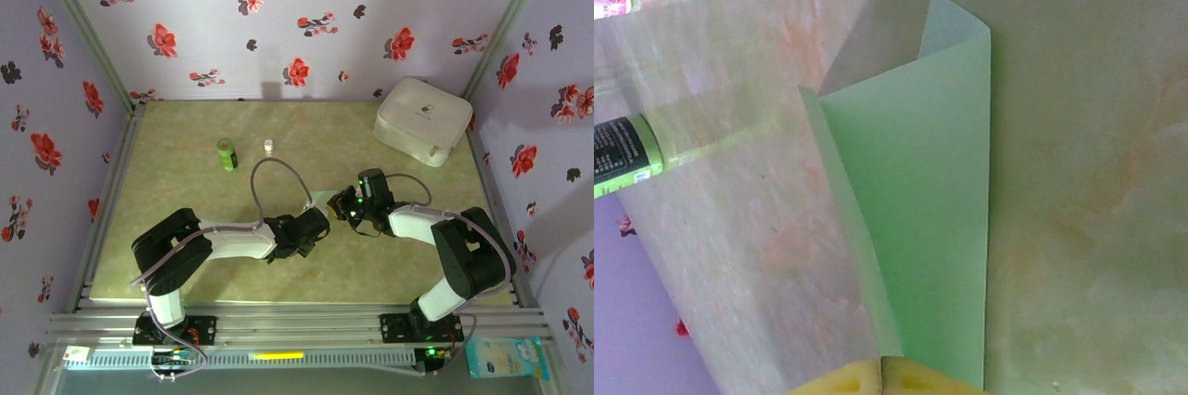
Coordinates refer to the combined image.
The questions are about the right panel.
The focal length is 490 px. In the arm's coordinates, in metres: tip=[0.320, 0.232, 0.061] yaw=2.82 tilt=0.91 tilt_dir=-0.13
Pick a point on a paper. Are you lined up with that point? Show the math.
Paper: pixel (931, 205)
Spot straight below the gripper: (1035, 270)
Offset right in the picture ≈ -0.026 m
Offset up in the picture ≈ 0.010 m
Picture right, in the arm's axes = (cos(yaw), sin(yaw)) = (cos(2.82), sin(2.82)) = (-0.949, 0.316)
Picture up, in the arm's axes = (-sin(yaw), cos(yaw)) = (-0.316, -0.949)
Move = offset right × picture right + offset up × picture up = -0.026 × (-0.949, 0.316) + 0.010 × (-0.316, -0.949) = (0.022, -0.018) m
Target = tip + move = (0.320, 0.232) + (0.022, -0.018) = (0.342, 0.214) m
Length of the move = √(0.022² + (-0.018)²) = 0.028 m
Lined up (within 0.02 m)? 0.028 ≥ 0.02, so no
